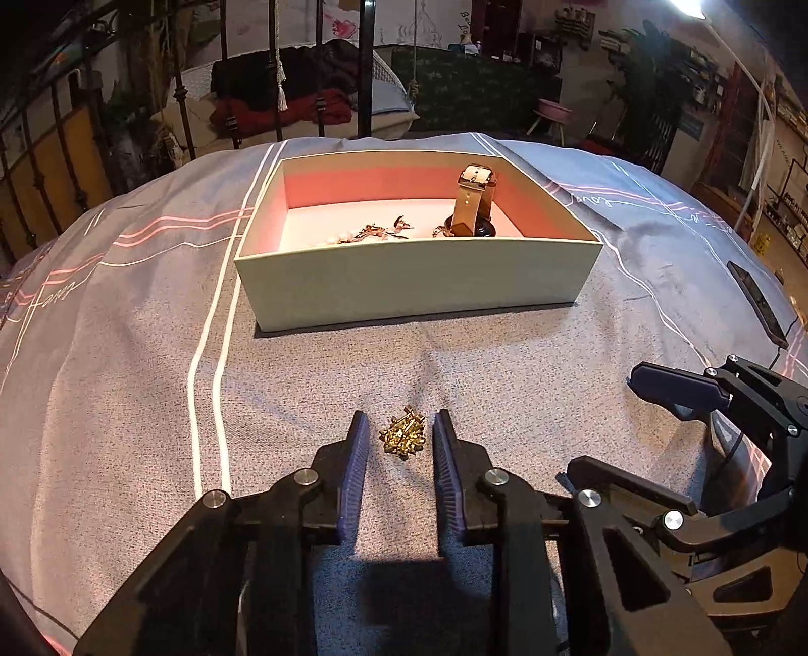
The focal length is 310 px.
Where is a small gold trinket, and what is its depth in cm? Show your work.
Position in the image: (402, 437)
Opposite edges: (391, 422), (422, 450)
Size in pixels = sqrt((422 - 391)^2 + (450 - 422)^2) = 42 px
True size ≈ 1.7 cm
Depth = focal length * true size / size in pixels = 310 * 1.7 / 42 = 12.5 cm
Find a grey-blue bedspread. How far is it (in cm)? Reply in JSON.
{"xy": [151, 353], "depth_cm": 12.7}
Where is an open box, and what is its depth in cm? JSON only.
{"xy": [414, 288], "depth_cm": 15.0}
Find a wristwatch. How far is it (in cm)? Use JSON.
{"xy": [472, 202], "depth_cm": 18.5}
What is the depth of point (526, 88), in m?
1.94
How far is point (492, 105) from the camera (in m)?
2.00
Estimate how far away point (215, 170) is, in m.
0.28
